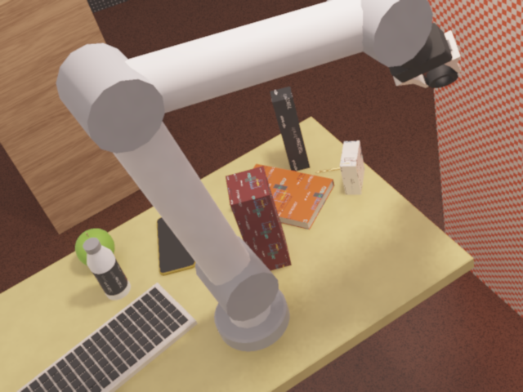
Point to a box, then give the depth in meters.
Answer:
(258, 216), 1.297 meters

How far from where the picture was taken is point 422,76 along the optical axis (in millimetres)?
1240

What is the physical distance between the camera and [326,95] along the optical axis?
9.658 feet

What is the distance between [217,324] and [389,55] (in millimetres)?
571

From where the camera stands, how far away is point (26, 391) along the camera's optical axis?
1317mm

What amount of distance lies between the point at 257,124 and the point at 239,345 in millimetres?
1721

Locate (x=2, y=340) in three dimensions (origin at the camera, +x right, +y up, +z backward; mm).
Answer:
(-494, -276, -1434)

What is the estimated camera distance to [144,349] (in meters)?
1.324

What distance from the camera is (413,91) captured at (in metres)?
2.844

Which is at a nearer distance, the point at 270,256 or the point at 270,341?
the point at 270,341

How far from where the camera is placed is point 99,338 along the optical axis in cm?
136.2

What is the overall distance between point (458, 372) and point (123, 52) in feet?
7.241

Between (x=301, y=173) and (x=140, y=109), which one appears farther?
(x=301, y=173)

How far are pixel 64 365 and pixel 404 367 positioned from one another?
1048 millimetres

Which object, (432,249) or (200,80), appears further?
(432,249)

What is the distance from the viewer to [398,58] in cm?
100.0

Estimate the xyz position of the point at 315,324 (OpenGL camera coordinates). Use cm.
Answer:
(9.4, -22.3, -129.8)

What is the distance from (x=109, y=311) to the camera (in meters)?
1.423
